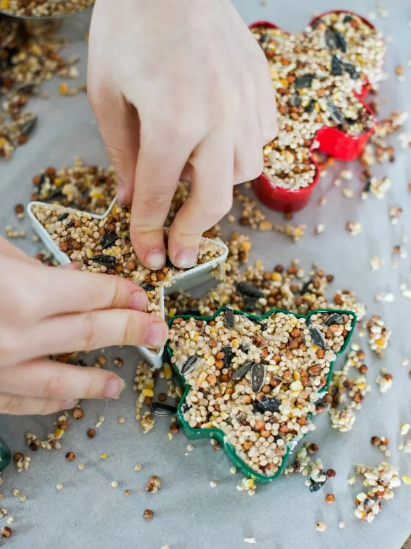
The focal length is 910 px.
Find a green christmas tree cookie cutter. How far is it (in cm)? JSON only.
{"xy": [219, 432], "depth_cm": 33.6}
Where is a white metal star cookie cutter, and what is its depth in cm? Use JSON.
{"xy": [175, 282], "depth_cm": 35.3}
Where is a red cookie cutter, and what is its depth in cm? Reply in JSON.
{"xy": [321, 143], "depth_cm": 39.5}
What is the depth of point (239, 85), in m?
0.295
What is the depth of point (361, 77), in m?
0.389
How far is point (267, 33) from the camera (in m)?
0.395
